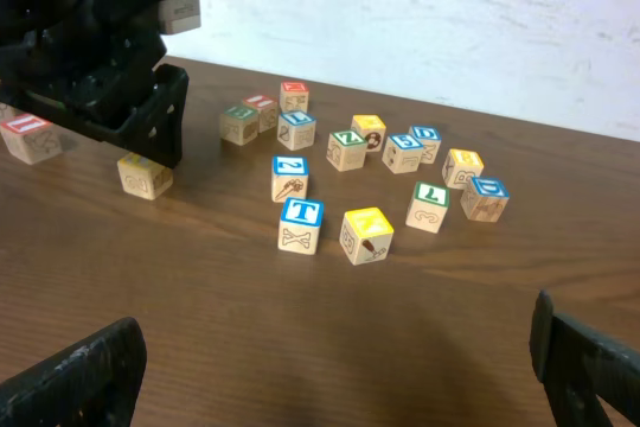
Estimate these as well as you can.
Q: What lateral offset separates the cube at pixel x=368, y=229 from the gripper's fingertips? Use a full sentence.
A: Laterally, the cube at pixel x=368, y=229 lies away from the gripper tips by 2.4 cm right.
Q: how far forward must the claw go to be level with the cube at pixel x=368, y=229
Use a full sentence.
A: Along the tool axis, the cube at pixel x=368, y=229 sits beyond the tool tip by 18.1 cm.
